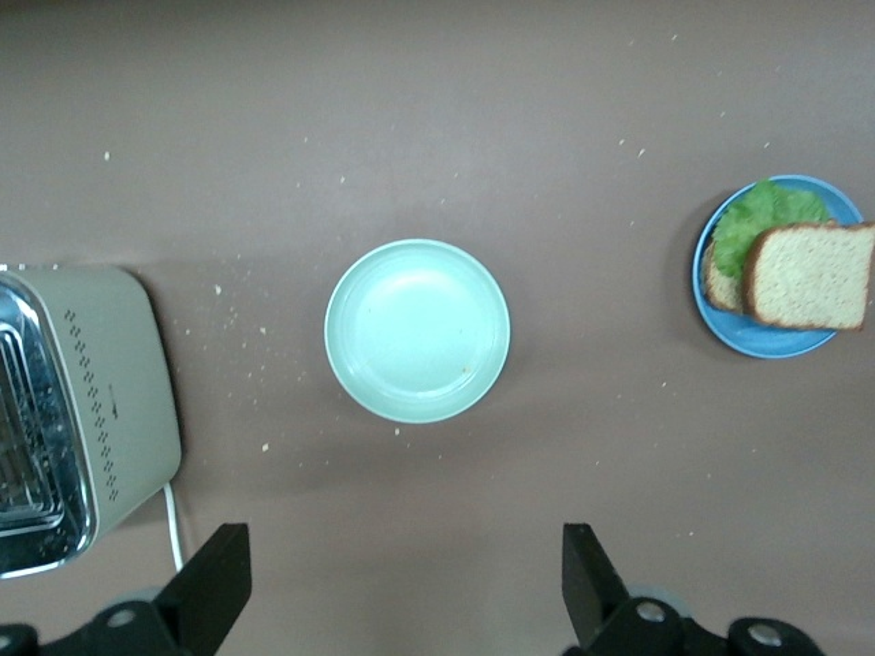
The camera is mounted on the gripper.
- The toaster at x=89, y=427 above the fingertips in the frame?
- Yes
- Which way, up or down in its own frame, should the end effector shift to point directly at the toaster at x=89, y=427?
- Down
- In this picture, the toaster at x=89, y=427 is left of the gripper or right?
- Left
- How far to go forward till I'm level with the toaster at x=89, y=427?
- About 0.265 meters
